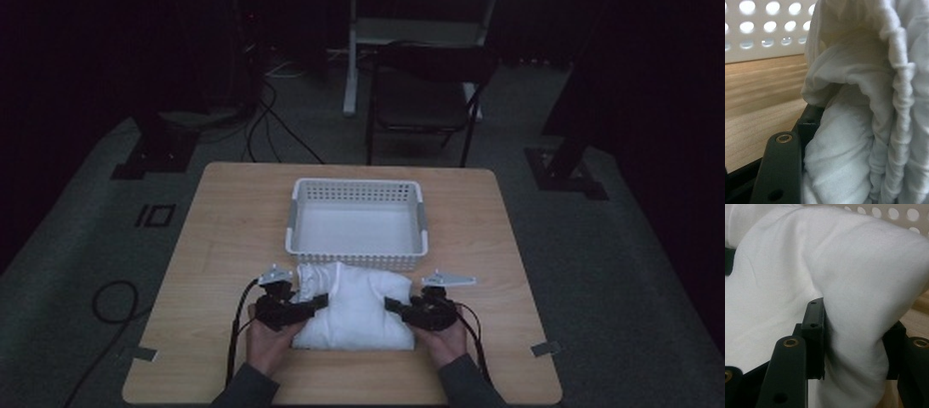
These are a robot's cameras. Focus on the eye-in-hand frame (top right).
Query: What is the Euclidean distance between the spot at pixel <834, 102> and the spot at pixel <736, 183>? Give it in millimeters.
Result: About 46 millimeters
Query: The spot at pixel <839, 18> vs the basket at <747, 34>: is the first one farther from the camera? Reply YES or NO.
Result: NO
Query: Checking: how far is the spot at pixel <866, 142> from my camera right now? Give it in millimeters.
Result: About 70 millimeters
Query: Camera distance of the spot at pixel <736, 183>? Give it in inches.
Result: About 2.6 inches
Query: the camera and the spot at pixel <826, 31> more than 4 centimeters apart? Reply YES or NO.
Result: YES
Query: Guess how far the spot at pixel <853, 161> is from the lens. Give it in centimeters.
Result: About 6.8 centimeters
